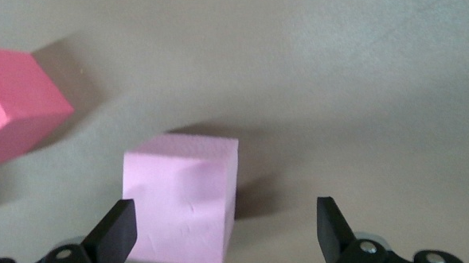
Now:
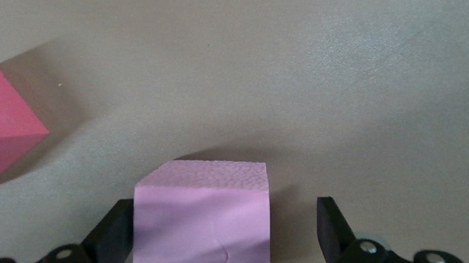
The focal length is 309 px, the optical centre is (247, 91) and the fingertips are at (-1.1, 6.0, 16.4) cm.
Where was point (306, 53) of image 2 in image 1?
[289, 47]
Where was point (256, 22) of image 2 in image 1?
[246, 19]
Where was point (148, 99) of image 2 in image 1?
[154, 84]
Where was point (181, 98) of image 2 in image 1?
[181, 84]
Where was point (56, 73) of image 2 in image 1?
[78, 61]
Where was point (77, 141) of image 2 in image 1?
[97, 118]
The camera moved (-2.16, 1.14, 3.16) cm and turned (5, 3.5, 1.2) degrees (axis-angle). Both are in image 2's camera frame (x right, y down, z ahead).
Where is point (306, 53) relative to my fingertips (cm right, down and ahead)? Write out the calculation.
Same point in image 1: (289, 47)
Lens distortion: small
Without the rotation = (289, 47) rotated by (-5, -3.5, -1.2) degrees = (269, 74)
Parallax in x = 269 − 306 = -37 px
Pixels from centre = 269 − 247 = 22 px
Depth = (focal length × move right − pixels from centre × move ahead) ÷ parallax = (309 × (-2.16) − 22 × 3.16) ÷ (-37) = (-667.44 − 69.52) ÷ (-37) = -736.96 ÷ (-37) = 19.9 cm
Right of the camera = (x − centre x) × depth ÷ focal length = (306 − 247) × 19.9 ÷ 309 = 3.8 cm
Down from the camera = (y − centre y) × depth ÷ focal length = (53 − 91) × 19.9 ÷ 309 = -2.4 cm
From the fingertips = (right, down, depth) − fingertips = (3.8, -2.4, 19.9) − (-1.1, 6.0, 16.4) = (4.9, -8.4, 3.5) cm
Would closing now pinch that exact spot? no
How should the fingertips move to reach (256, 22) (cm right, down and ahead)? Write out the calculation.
Same point in image 1: (246, 19)
Lens distortion: small
Without the rotation = (246, 19) rotated by (-5, -3.5, -1.2) degrees = (226, 47)
Parallax in x = 226 − 256 = -30 px
Pixels from centre = 226 − 247 = -21 px
Depth = (focal length × move right − pixels from centre × move ahead) ÷ parallax = (309 × (-2.16) − (-21) × 3.16) ÷ (-30) = (-667.44 − (-66.36)) ÷ (-30) = -601.08 ÷ (-30) = 20.0 cm
Right of the camera = (x − centre x) × depth ÷ focal length = (256 − 247) × 20.0 ÷ 309 = 0.6 cm
Down from the camera = (y − centre y) × depth ÷ focal length = (22 − 91) × 20.0 ÷ 309 = -4.5 cm
From the fingertips = (right, down, depth) − fingertips = (0.6, -4.5, 20.0) − (-1.1, 6.0, 16.4) = (1.7, -10.5, 3.6) cm
Would closing now pinch that exact spot? no
